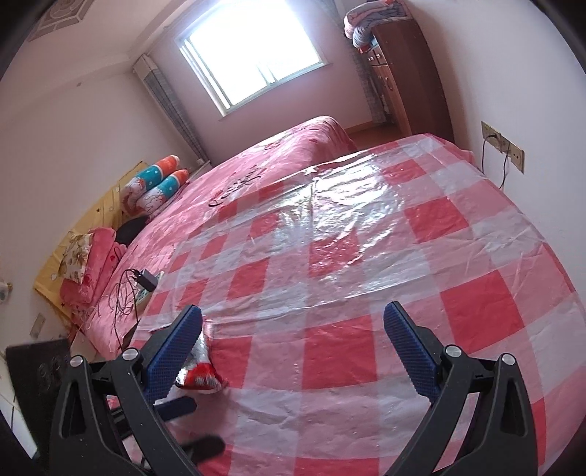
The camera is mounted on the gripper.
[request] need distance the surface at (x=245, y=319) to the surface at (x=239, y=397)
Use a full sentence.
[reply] A string stretched from the surface at (x=245, y=319) to the surface at (x=239, y=397) would measure 8.7 cm.
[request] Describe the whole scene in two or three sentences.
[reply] A large surface with a shiny red and white checked cover fills most of the view, with black gripper jaws at the bottom and a small shiny packet near the left one. Behind it are a bright window, pale walls and a brown wooden cabinet with folded fabric on top. On the left there is a yellowish wooden piece of furniture with cushions and fabric on it.
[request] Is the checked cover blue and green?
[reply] No, it is red and white.
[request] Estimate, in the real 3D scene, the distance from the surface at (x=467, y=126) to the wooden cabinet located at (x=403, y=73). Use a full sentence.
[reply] As the crow flies, the surface at (x=467, y=126) to the wooden cabinet located at (x=403, y=73) is 48.8 cm.
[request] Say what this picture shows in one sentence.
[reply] It shows a room seen from behind a black gripper, with a red and white checked cover spread over a large surface.
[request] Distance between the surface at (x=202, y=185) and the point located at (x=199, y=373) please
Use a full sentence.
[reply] From the surface at (x=202, y=185) to the point located at (x=199, y=373) it is 163.9 cm.
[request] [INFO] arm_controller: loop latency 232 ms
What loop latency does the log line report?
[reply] 232 ms
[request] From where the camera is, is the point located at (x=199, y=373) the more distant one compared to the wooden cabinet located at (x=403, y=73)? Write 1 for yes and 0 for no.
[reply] 0
